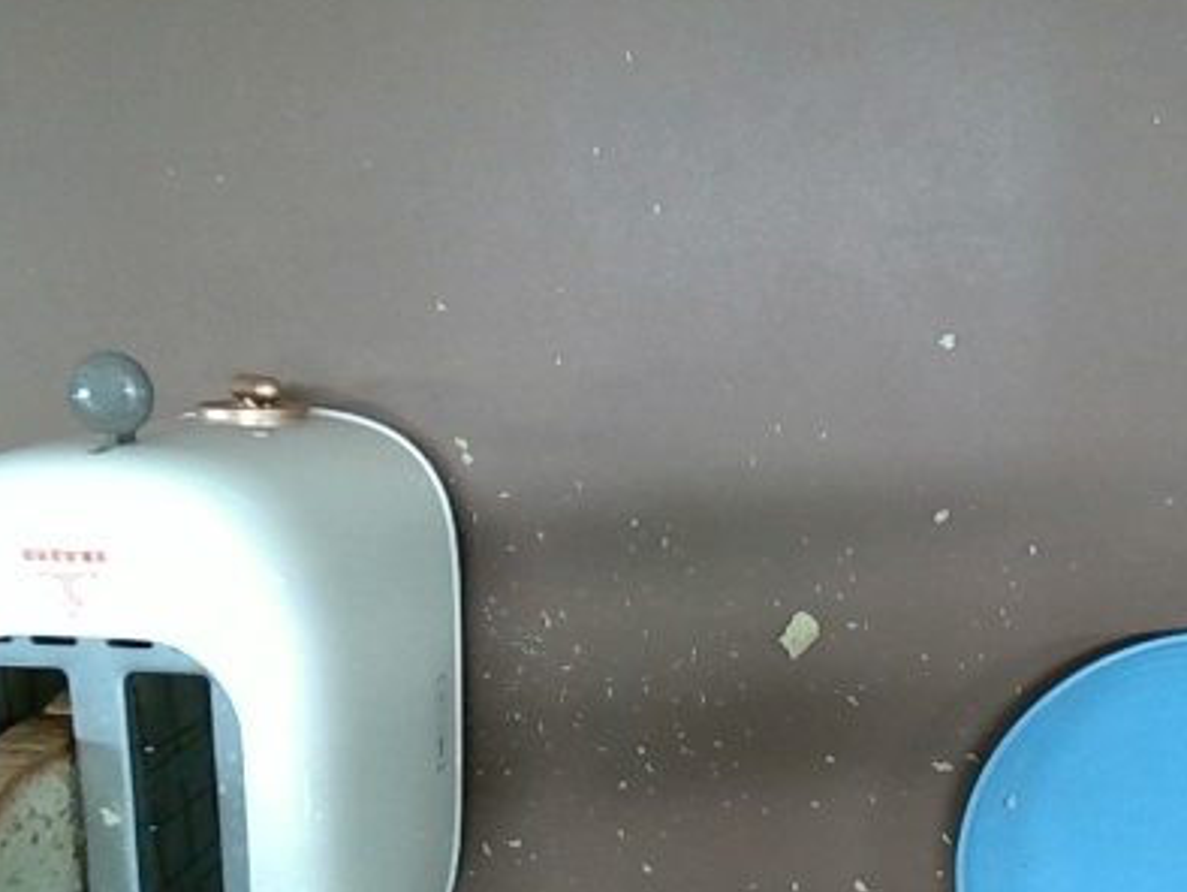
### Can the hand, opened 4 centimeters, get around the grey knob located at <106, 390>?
yes

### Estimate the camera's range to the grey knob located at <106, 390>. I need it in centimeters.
Roughly 32.9 centimeters.

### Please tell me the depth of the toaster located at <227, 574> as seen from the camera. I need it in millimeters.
Around 321 millimeters.

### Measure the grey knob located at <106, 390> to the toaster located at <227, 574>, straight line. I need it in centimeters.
6.5 centimeters

